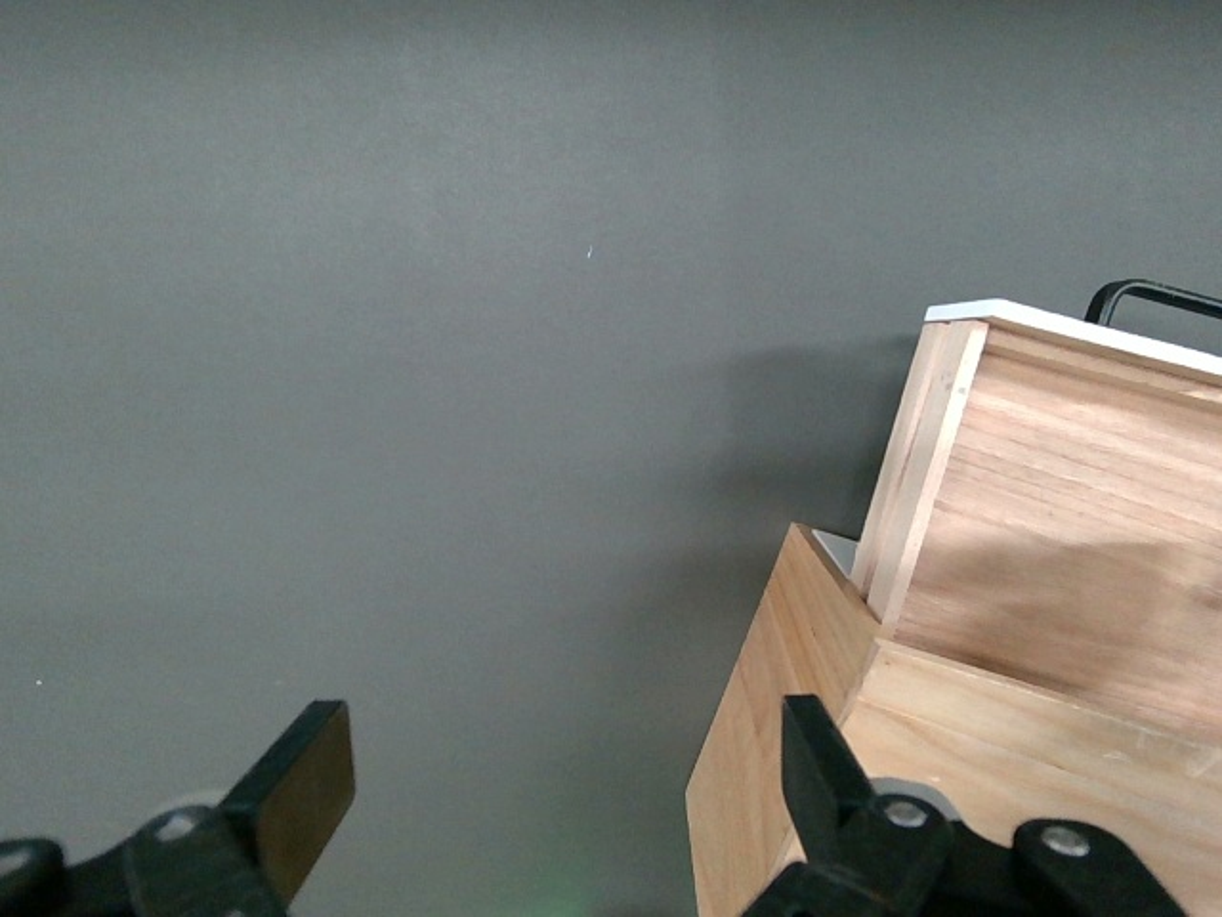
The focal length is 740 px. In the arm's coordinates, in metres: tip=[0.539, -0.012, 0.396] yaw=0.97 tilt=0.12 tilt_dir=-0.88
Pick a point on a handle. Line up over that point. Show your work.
Handle: pixel (1152, 291)
Spot straight below the gripper: (620, 439)
Offset right in the image ≈ 0.290 m
Offset up in the image ≈ 0.099 m
Image right, in the arm's axes = (cos(yaw), sin(yaw)) = (cos(0.97), sin(0.97)) = (0.565, 0.825)
Image up, in the arm's axes = (-sin(yaw), cos(yaw)) = (-0.825, 0.565)
Move = offset right × image right + offset up × image up = 0.290 × (0.565, 0.825) + 0.099 × (-0.825, 0.565) = (0.082, 0.295) m
Target = tip + move = (0.539, -0.012) + (0.082, 0.295) = (0.621, 0.283) m
Length of the move = √(0.082² + 0.295²) = 0.306 m
Lined up before moving (within 0.02 m)? 0.306 ≥ 0.02, so no
